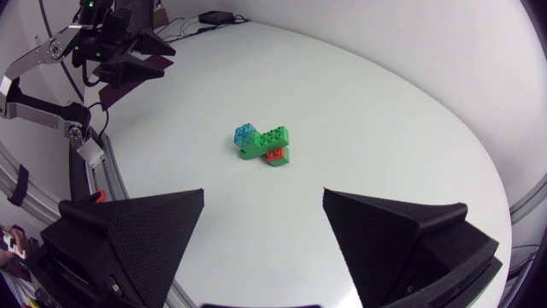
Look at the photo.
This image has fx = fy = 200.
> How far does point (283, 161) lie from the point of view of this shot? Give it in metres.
0.35 m
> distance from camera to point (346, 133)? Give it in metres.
0.41 m
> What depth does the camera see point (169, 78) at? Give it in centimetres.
61 cm
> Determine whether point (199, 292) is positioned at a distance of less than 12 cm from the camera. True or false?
False
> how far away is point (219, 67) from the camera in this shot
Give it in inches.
24 in
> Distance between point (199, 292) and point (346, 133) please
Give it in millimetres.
424 mm
